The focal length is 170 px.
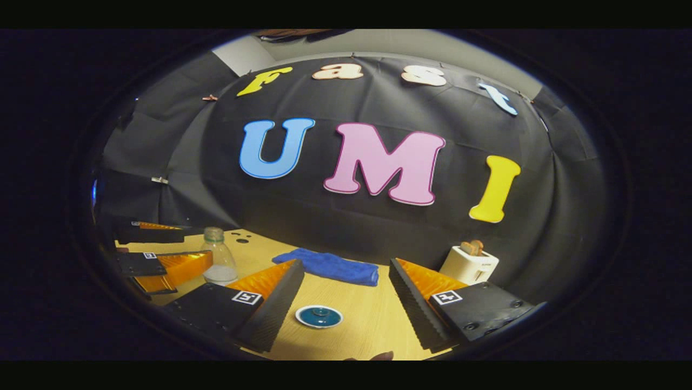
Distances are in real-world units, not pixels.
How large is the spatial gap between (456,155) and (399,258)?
0.478 metres

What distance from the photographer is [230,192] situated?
1.918ft

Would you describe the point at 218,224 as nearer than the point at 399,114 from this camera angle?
No

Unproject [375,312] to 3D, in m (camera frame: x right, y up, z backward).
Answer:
(0.070, -0.285, -0.310)

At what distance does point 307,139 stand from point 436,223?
561 millimetres

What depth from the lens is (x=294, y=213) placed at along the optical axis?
577mm

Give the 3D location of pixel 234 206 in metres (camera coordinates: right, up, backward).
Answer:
(-0.510, 0.007, -0.611)

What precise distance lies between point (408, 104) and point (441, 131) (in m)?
0.165

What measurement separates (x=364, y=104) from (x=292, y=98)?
1.004ft

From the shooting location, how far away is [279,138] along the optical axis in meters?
0.541

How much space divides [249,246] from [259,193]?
0.247 meters

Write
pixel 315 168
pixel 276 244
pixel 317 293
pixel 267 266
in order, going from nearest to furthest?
pixel 317 293
pixel 267 266
pixel 315 168
pixel 276 244

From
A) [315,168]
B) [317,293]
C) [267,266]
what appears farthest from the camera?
[315,168]

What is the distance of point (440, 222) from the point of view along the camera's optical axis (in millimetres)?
503

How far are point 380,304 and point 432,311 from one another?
14.57 inches

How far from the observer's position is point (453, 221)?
495 millimetres

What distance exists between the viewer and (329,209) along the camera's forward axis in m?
0.552

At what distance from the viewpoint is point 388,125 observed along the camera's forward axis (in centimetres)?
46.9

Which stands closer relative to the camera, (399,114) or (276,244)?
(399,114)

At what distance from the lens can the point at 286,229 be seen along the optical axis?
1.970 feet

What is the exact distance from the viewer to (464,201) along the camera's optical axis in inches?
18.66

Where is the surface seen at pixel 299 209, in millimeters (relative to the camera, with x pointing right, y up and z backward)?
(-168, -8, -571)

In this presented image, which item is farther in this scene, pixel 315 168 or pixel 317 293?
pixel 315 168
